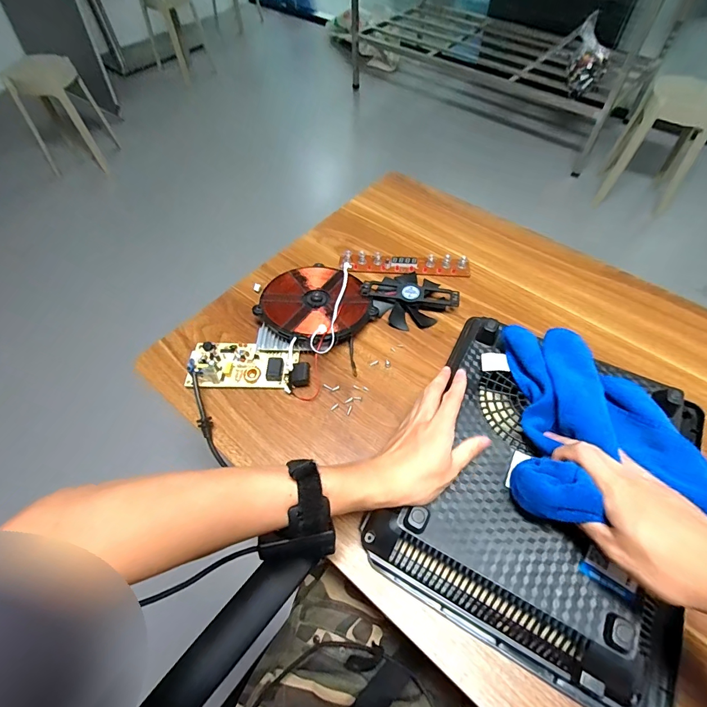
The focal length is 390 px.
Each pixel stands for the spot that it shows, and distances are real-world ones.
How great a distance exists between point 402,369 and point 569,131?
213.9 centimetres

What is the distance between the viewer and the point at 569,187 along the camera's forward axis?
208.2cm

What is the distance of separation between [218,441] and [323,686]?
310 mm

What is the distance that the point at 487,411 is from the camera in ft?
1.439

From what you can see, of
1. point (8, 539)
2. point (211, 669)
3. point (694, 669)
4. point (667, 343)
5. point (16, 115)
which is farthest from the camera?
point (16, 115)

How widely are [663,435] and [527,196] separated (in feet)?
7.245

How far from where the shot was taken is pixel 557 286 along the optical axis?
60.2 centimetres

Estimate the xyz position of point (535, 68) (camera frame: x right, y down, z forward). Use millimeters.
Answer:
(967, -1514, 2097)

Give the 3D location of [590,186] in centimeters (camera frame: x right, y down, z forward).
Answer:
(121.1, -85.3, 201.0)

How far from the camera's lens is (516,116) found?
7.135 feet

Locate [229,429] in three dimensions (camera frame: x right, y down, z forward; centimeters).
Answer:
(-15.4, 9.5, 49.0)

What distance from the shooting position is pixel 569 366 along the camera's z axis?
40.7cm

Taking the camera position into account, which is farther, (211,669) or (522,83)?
(522,83)

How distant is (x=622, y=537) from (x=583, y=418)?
0.362ft

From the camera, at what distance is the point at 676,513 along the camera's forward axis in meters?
0.292

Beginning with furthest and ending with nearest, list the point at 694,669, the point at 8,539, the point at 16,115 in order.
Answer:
the point at 16,115
the point at 694,669
the point at 8,539

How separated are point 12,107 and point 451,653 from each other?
250.0 centimetres

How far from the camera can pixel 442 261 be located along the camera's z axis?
63.3 cm

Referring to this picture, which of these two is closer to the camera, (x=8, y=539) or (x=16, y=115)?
(x=8, y=539)

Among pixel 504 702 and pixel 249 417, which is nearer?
pixel 504 702

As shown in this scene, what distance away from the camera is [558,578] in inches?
13.65

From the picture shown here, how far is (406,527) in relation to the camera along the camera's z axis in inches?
14.48

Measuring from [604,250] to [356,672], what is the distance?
88.07 inches
